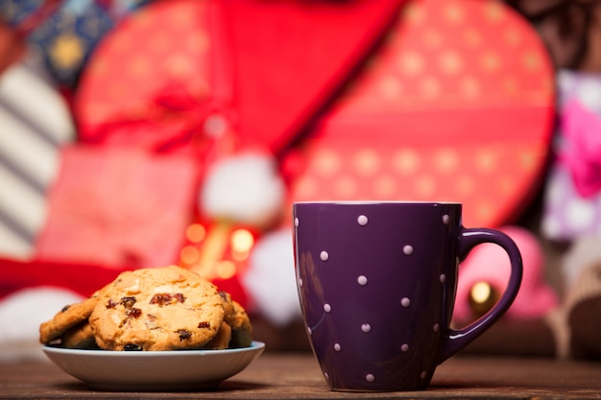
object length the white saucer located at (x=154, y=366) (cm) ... 11.2
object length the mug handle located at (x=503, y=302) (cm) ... 8.0
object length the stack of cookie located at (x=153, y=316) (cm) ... 11.4
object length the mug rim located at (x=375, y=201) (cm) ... 9.1
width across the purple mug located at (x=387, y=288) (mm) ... 121
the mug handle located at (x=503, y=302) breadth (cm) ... 3.8
